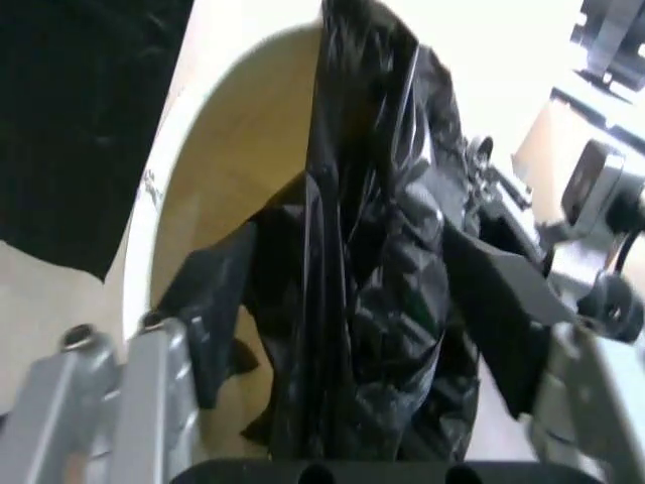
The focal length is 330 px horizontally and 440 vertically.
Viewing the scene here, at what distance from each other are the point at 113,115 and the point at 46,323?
0.255 meters

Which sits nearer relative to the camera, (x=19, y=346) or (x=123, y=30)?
(x=123, y=30)

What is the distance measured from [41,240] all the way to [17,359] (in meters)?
0.166

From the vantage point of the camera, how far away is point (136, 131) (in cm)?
31.8

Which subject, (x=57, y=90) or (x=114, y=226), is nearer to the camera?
(x=57, y=90)

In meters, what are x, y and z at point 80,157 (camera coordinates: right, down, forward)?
(-0.226, -0.062, 0.304)

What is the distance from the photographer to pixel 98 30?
0.267 m

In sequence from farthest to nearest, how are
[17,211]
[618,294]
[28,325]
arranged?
1. [28,325]
2. [17,211]
3. [618,294]

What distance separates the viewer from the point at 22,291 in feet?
1.223

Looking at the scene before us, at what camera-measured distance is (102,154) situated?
312 mm

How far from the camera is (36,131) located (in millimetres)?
279

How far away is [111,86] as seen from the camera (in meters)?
0.290

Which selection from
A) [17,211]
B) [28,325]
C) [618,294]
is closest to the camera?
[618,294]

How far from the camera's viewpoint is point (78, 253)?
0.351 m

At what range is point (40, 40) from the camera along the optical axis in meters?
0.252

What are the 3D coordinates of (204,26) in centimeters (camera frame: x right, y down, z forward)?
(-13.8, -19.6, 38.6)

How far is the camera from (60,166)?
0.987 ft

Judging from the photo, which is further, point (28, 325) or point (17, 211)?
point (28, 325)

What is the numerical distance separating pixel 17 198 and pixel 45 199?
0.020 meters

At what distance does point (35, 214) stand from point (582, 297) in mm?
474

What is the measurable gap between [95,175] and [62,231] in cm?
6.1

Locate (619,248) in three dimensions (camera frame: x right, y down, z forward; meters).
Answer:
(0.203, 0.001, 0.219)

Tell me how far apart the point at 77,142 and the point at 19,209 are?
0.249 ft
